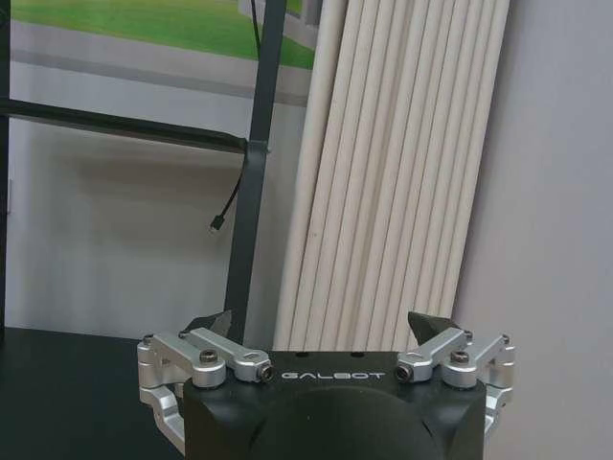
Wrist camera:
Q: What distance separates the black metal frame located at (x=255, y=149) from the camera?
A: 65.8 cm
